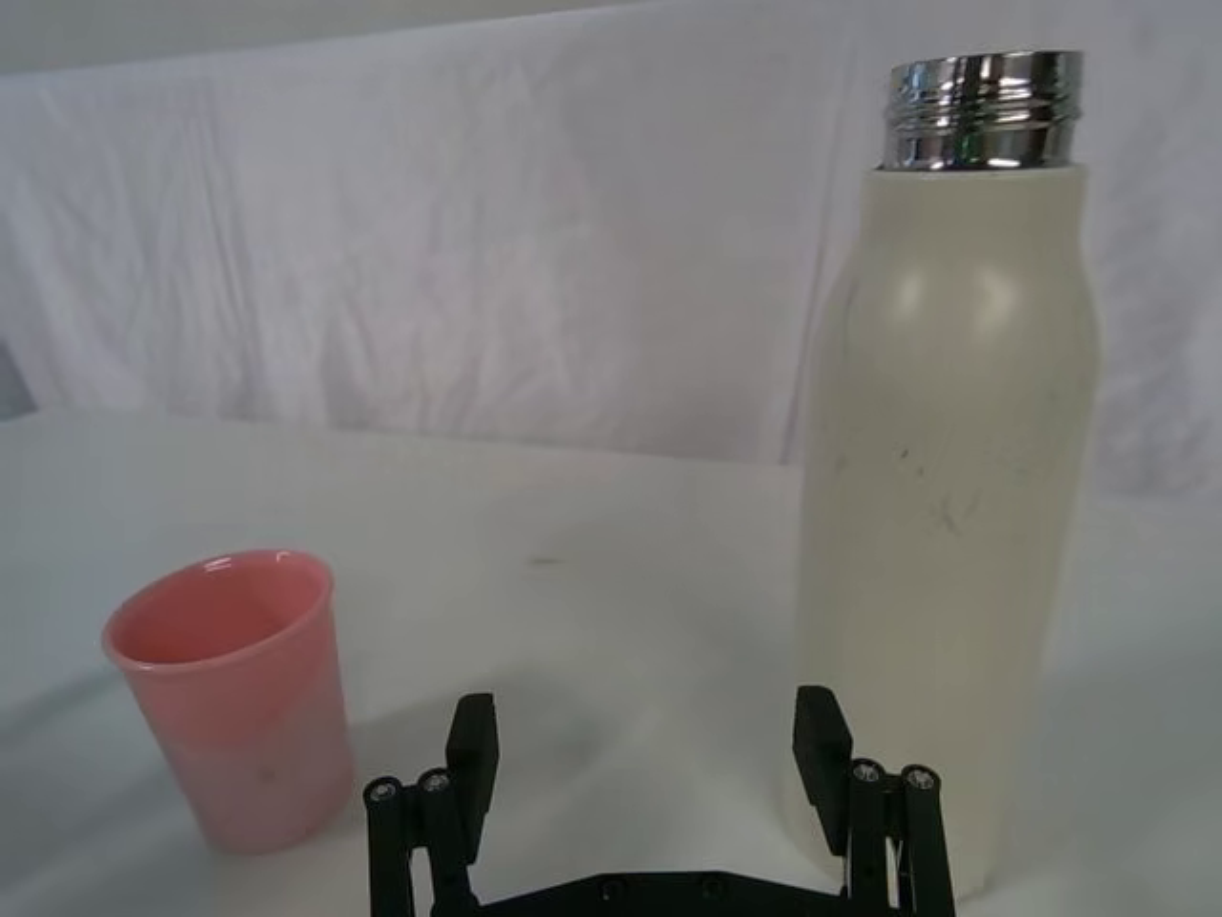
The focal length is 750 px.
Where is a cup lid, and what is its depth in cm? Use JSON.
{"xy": [237, 692], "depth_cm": 22.0}
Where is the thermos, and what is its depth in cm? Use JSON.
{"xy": [951, 476], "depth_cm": 16.8}
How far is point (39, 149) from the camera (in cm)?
70.5
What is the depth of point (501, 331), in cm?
62.9
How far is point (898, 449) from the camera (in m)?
0.173
